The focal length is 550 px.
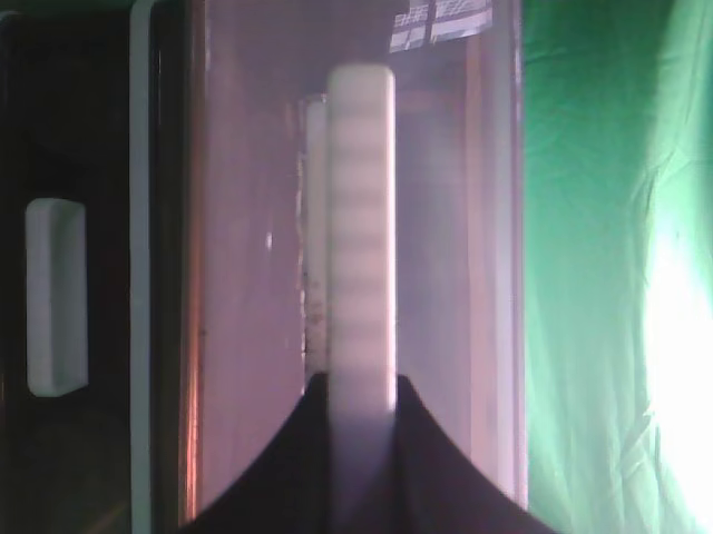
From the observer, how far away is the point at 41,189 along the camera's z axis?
1.027 feet

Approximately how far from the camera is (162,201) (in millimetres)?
304

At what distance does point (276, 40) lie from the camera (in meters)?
0.30

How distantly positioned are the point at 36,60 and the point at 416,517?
34.8cm

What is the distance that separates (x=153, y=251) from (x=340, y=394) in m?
0.24

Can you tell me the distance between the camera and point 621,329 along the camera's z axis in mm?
483

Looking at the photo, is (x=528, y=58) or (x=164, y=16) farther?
(x=528, y=58)

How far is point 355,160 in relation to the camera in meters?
0.09

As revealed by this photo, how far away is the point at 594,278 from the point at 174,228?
36.2 cm

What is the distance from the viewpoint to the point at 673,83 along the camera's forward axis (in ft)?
1.54

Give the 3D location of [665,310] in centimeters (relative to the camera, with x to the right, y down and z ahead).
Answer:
(26.5, 5.6, 47.7)

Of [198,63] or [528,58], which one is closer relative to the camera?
[198,63]

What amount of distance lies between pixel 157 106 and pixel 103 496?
8.57 inches

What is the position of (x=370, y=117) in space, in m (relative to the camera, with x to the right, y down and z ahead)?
(0.002, -0.022, 0.095)

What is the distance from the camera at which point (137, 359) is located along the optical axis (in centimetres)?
30.2

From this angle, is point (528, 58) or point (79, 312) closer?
point (79, 312)

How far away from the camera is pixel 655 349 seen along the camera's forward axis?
1.569 ft
